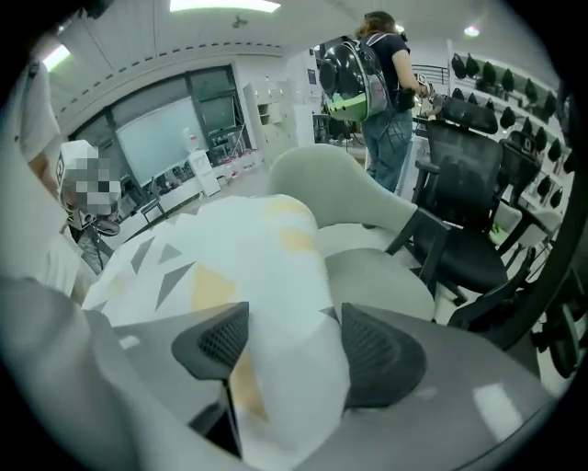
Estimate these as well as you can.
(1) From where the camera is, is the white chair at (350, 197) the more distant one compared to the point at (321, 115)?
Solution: No
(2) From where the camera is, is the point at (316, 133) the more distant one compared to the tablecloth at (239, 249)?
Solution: Yes
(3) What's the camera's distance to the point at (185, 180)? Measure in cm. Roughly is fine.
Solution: About 216 cm
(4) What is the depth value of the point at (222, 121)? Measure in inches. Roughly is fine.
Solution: About 88 in
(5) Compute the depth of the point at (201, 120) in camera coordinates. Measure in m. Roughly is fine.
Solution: About 1.91 m
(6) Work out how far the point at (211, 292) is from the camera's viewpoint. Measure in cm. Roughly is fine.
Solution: About 13 cm
